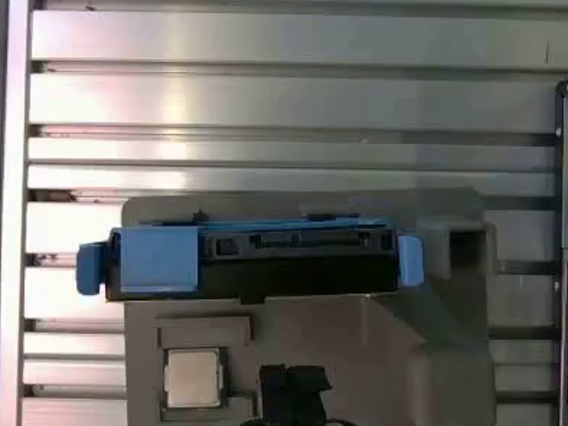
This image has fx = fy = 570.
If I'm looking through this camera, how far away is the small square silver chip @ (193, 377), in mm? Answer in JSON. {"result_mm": 336}
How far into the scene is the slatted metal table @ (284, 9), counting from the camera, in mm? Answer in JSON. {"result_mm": 352}
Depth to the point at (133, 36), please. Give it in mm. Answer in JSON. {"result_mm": 346}
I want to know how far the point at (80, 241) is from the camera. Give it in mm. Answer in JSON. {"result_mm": 348}
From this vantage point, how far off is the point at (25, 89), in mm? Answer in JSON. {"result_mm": 343}
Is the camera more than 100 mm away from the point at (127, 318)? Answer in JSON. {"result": true}
